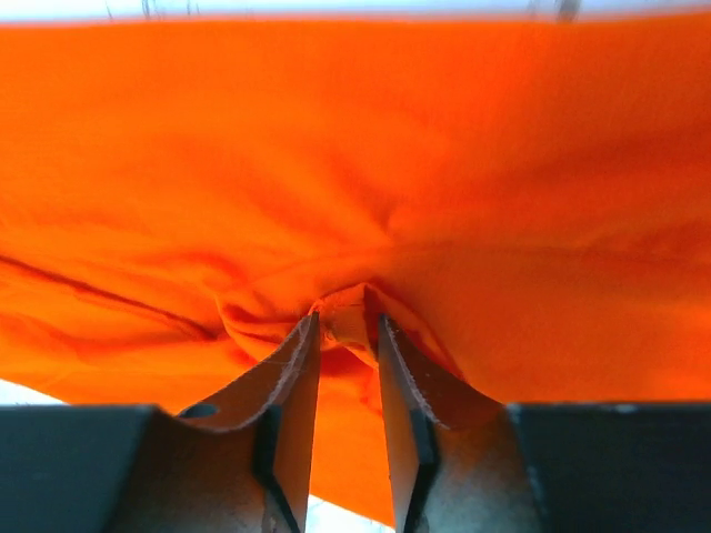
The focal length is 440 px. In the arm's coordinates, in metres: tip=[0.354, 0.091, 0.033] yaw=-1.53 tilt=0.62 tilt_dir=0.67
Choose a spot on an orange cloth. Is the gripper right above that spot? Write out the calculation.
Orange cloth: pixel (494, 183)
Spot straight below the gripper: (354, 319)
Offset right in the image ≈ 0.041 m
Offset up in the image ≈ 0.048 m
Image right, in the arm's axes = (cos(yaw), sin(yaw)) = (cos(-1.53), sin(-1.53)) = (0.041, -0.999)
Image up, in the arm's axes = (-sin(yaw), cos(yaw)) = (0.999, 0.041)
Move = offset right * image right + offset up * image up = 0.041 * (0.041, -0.999) + 0.048 * (0.999, 0.041) = (0.050, -0.039) m
New position = tip + move = (0.354, 0.091) + (0.050, -0.039) = (0.404, 0.052) m
Distance to move = sqrt(0.050^2 + (-0.039)^2) = 0.063 m
Lined up (within 0.02 m)? 0.063 >= 0.02, so no
